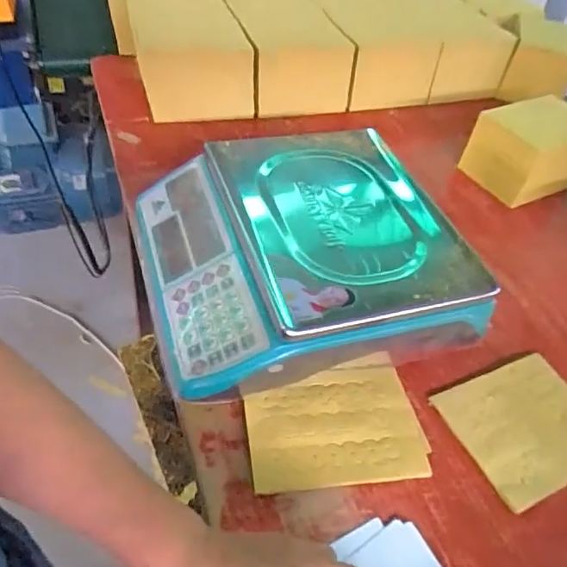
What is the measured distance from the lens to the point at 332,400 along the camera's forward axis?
512 millimetres

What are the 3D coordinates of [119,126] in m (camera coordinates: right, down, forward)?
(-0.253, -0.242, 0.806)

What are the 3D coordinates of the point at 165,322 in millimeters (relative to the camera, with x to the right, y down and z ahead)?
(-116, 39, 516)

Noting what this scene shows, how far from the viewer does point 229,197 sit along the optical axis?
22.52 inches

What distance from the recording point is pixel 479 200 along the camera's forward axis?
30.94 inches

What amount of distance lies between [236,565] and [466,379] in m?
0.321

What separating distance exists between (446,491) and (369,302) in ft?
0.601

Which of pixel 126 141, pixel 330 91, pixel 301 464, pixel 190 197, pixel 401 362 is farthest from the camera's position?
pixel 330 91

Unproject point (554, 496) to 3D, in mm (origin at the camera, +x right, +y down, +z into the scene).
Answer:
(245, 193, 473)

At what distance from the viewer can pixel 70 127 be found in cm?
151.7

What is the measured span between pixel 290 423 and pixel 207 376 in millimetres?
92

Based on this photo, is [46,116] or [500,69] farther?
[46,116]

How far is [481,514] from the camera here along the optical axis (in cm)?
45.7

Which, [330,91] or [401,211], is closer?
[401,211]

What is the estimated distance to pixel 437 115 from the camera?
3.116ft

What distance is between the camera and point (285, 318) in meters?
0.458

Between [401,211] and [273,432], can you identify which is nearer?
[273,432]

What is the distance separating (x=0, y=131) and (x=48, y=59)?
1.820 feet

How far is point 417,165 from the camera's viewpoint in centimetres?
83.4

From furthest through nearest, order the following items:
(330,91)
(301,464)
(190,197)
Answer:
(330,91)
(190,197)
(301,464)

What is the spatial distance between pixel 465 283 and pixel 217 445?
27.8cm

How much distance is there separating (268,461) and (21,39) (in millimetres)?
803

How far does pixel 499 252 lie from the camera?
0.706 meters
